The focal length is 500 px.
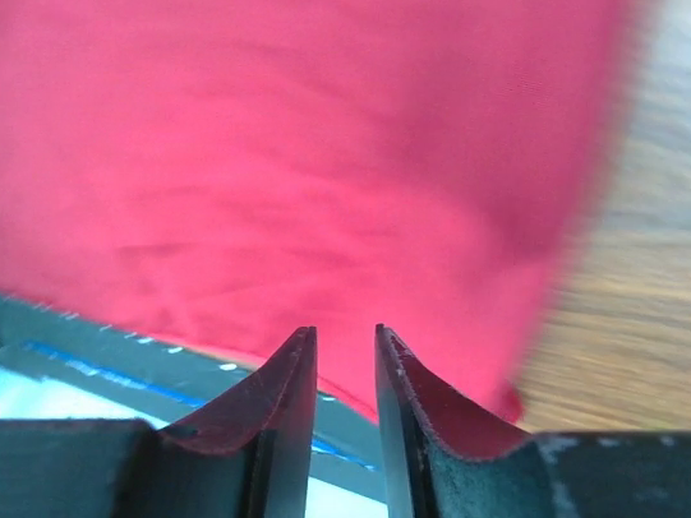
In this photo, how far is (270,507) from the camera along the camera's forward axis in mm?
76

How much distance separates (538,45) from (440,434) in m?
0.120

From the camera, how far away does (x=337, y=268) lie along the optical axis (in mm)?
234

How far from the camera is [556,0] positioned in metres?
0.135

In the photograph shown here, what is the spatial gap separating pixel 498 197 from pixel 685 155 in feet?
0.184

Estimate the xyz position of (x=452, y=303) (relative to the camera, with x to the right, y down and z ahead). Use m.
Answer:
(0.047, 0.019, 0.220)

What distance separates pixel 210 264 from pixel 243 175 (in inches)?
2.77

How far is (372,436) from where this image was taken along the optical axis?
0.316 m

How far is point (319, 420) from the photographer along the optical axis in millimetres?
330

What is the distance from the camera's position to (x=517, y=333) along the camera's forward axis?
0.216m

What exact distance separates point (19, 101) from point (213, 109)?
0.379 feet

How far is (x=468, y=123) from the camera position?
0.165 metres

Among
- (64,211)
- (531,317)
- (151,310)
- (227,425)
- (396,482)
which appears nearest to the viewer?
(227,425)

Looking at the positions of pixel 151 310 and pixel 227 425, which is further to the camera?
pixel 151 310

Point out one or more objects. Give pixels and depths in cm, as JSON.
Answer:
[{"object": "napkin", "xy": [249, 125], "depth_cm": 20.1}]

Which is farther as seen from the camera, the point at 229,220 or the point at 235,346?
the point at 235,346

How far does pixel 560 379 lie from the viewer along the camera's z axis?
22.4 centimetres

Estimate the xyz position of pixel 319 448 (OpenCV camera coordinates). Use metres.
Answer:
(-0.018, 0.135, 0.352)
